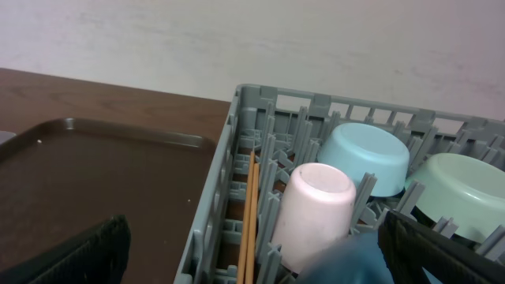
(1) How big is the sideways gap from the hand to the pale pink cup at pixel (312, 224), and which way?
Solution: Right: 5.1 cm.
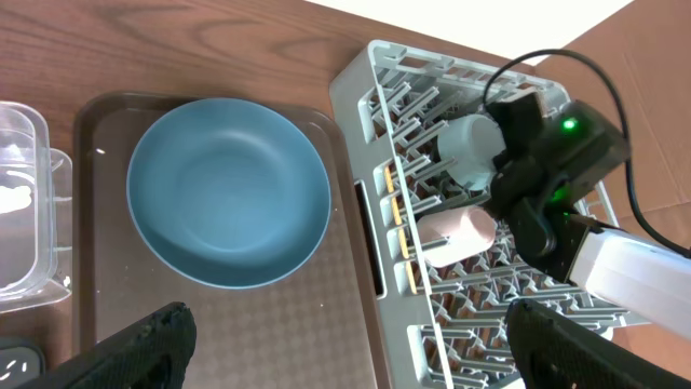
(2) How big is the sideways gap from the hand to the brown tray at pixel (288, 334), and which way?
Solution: Left: 6.5 cm.
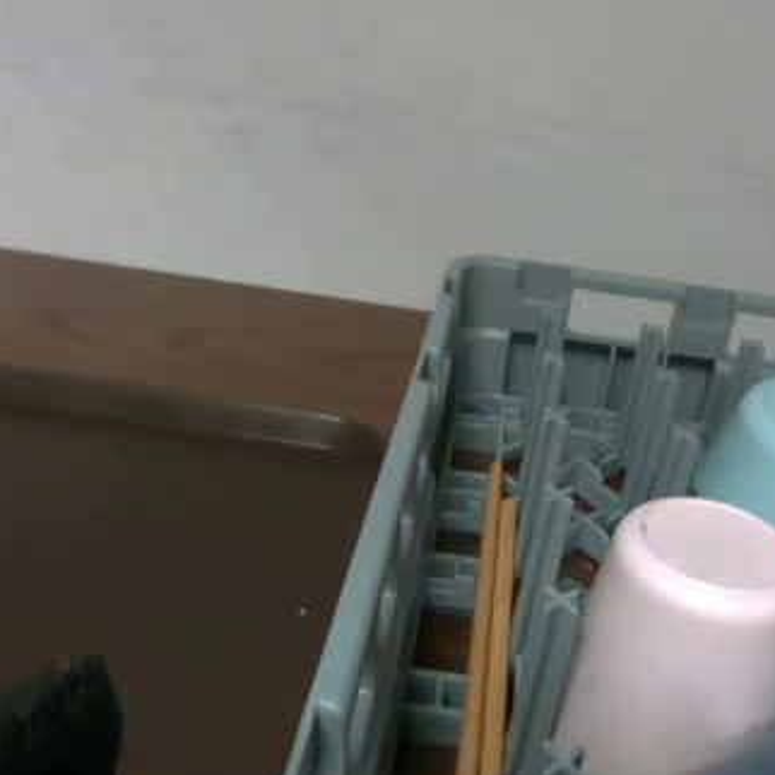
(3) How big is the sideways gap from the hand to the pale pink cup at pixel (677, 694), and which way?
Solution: Right: 5.1 cm.
